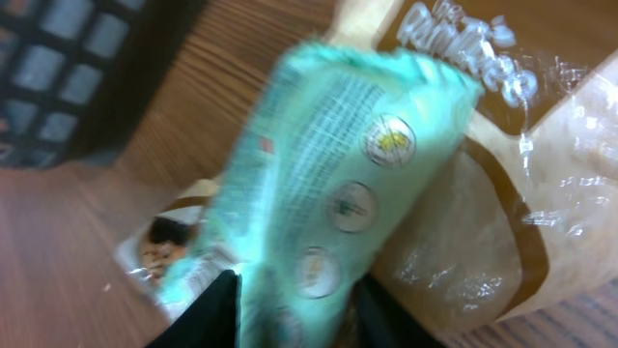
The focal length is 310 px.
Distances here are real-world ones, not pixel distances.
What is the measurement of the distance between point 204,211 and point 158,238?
0.093 feet

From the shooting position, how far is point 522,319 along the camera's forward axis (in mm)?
107

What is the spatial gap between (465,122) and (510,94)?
2.3 centimetres

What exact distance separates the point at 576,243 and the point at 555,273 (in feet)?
0.034

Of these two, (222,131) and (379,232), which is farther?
(222,131)

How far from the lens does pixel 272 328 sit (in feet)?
0.286

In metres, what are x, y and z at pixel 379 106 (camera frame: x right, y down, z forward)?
(0.019, -0.017, 0.083)

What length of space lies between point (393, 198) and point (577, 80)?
64 mm

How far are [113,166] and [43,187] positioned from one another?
13.5 cm

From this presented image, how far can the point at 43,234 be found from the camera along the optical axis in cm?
30.8

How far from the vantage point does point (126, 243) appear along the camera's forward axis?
6.44 inches

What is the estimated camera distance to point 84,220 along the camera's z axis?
10.70 inches

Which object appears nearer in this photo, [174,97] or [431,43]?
[431,43]

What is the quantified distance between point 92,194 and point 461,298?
0.298 meters

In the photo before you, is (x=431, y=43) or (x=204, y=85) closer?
(x=431, y=43)

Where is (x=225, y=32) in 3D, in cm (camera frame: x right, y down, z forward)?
(-5.9, -10.2, 22.6)

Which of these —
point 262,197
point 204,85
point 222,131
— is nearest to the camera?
point 262,197

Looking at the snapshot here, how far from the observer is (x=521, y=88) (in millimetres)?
95

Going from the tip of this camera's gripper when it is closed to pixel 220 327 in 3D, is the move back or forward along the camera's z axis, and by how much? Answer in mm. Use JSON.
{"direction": "back", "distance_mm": 20}

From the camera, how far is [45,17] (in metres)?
0.172

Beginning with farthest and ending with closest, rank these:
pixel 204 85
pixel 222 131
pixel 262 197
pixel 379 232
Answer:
pixel 204 85, pixel 222 131, pixel 262 197, pixel 379 232

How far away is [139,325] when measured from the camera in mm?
207

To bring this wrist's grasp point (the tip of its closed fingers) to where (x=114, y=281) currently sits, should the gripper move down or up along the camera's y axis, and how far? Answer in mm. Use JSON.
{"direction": "down", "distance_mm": 46}

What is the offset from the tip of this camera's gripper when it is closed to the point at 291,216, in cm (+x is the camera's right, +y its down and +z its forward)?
(-0.4, -2.2, -0.4)

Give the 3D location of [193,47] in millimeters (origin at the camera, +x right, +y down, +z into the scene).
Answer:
(-88, -97, 243)

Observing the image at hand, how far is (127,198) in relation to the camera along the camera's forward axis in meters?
0.244

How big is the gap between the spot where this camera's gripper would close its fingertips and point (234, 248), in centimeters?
3.4
